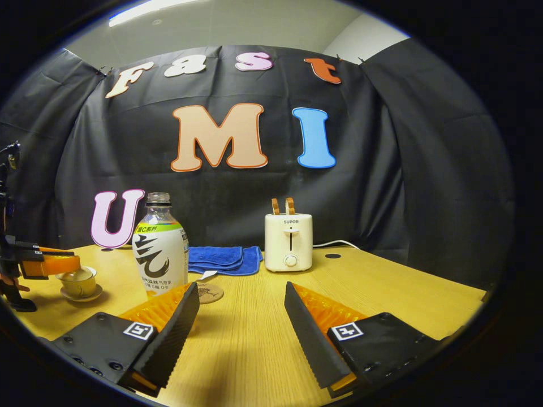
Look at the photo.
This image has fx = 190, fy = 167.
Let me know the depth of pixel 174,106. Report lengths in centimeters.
approximately 71.6 centimeters
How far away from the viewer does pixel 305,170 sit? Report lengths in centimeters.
approximately 93.6 centimeters
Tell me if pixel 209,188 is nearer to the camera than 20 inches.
nope
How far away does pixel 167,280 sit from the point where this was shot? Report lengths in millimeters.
approximately 195 millimeters
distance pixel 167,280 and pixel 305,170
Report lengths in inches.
approximately 34.3 inches
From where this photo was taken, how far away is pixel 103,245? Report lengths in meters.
approximately 0.624 meters
